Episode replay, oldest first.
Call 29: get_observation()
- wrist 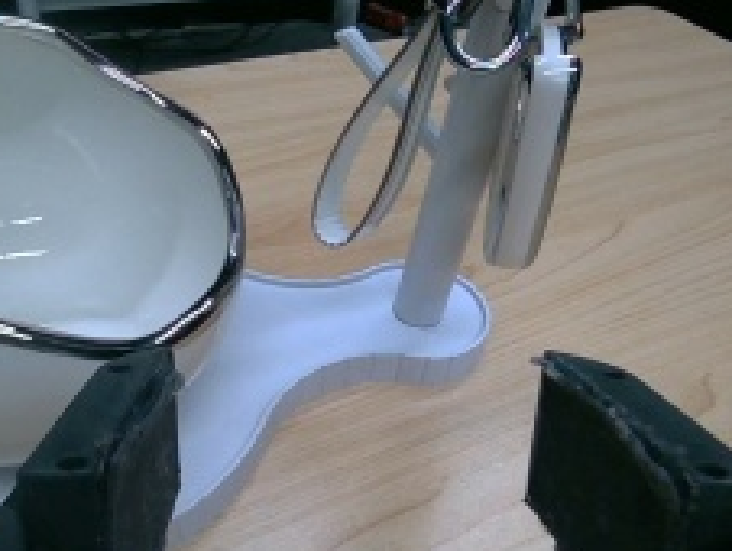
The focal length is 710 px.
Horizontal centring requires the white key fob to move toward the left.
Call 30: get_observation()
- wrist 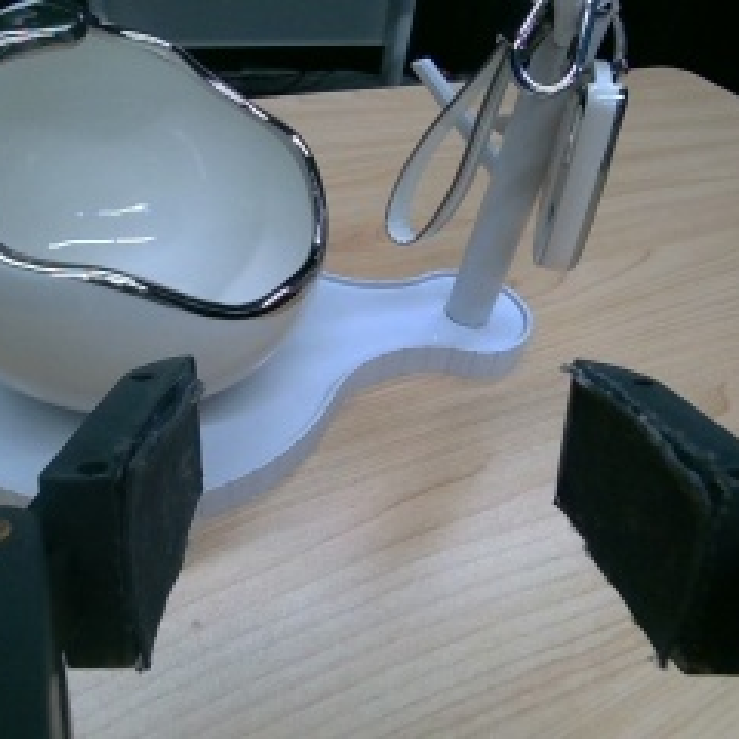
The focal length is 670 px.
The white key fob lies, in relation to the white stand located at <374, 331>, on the right side of it in the image.
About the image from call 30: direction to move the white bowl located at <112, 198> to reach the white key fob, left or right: right
